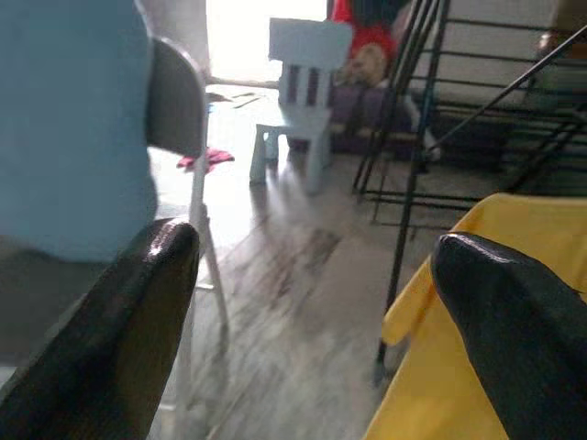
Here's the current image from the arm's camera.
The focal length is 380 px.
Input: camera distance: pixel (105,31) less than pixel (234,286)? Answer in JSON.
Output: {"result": true}
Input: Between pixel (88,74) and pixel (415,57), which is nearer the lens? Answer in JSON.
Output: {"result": "pixel (88,74)"}
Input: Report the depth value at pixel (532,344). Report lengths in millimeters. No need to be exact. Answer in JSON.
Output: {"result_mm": 64}
